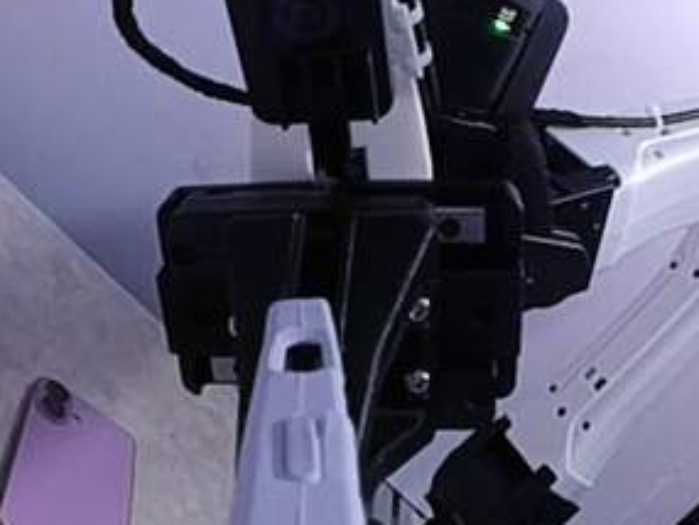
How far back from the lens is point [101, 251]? 77.0 centimeters.
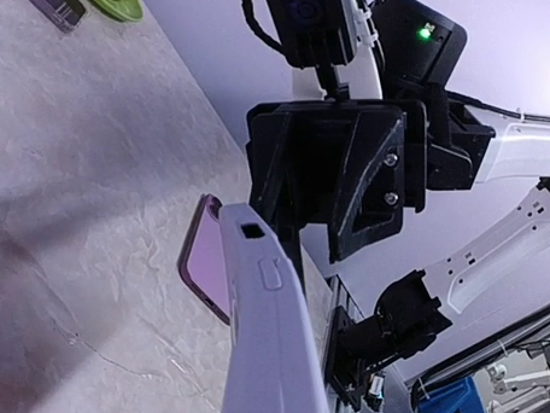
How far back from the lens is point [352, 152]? 18.4 centimeters.
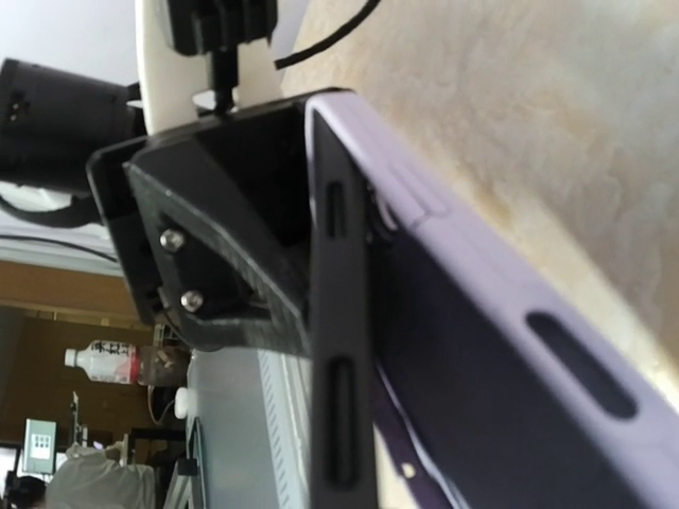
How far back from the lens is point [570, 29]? 19.3 centimeters.
